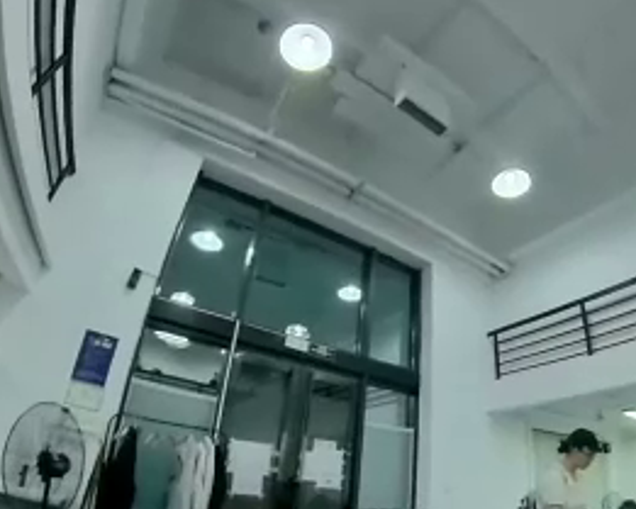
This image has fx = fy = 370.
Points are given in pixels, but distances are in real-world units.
So how far is the spot at x=162, y=410 from the spot at x=249, y=186? A rough figure will do.
Approximately 3.0 m
Estimate the camera's range to the spot at x=274, y=420. A rough figure will do.
Approximately 3.9 m
Distance of the spot at x=162, y=410 from the lens? A rough figure will do.
Approximately 3.4 m
Could you tell me how far apart the spot at x=347, y=403 and the spot at x=274, y=420 really are? A rough figure will do.
Approximately 1.0 m
Distance, the spot at x=274, y=183 to the spot at x=86, y=217? A rough figure will do.
Approximately 2.3 m
If I'm looking through this camera, how far away is the spot at x=478, y=305? A rough figure will do.
Approximately 6.0 m
Tell me how far into the scene the spot at x=86, y=217 sits, measured from the camera. A rough figure will do.
Approximately 3.6 m
I need to know: is the spot at x=249, y=186 over 8 m from the camera? Reply YES or NO.
NO
